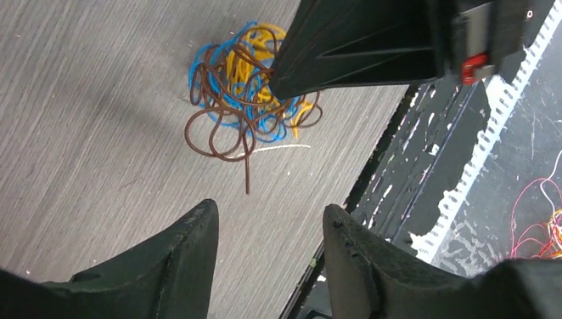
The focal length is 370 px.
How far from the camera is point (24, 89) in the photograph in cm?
24.6

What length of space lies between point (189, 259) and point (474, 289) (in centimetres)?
7.3

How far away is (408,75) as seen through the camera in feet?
0.54

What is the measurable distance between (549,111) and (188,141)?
0.42m

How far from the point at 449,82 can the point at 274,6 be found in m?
0.20

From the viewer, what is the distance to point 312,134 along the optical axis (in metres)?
0.34

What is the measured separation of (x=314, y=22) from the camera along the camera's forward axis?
14.8cm

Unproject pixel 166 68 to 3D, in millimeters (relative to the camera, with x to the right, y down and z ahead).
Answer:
(-87, -69, 278)

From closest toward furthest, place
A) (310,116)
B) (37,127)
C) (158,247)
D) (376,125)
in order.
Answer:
(158,247), (37,127), (310,116), (376,125)

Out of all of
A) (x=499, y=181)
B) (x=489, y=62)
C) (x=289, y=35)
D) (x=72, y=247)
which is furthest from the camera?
(x=499, y=181)

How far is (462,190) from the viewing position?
1.353ft

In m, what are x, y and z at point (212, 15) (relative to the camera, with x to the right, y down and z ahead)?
(-0.053, -0.111, 0.283)

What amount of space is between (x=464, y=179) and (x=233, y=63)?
288mm

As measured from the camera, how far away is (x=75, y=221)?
0.27 meters

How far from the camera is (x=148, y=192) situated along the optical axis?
0.29m

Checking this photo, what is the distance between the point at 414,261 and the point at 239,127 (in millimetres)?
237

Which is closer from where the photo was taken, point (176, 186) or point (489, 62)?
point (489, 62)

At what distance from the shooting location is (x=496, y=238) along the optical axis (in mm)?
446

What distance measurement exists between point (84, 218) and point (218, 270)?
12.0 centimetres

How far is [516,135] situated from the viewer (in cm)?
42.7

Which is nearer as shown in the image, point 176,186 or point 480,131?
point 176,186

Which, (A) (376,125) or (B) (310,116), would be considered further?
(A) (376,125)

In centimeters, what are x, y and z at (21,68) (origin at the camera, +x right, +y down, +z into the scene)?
(-17.6, -6.2, 24.4)
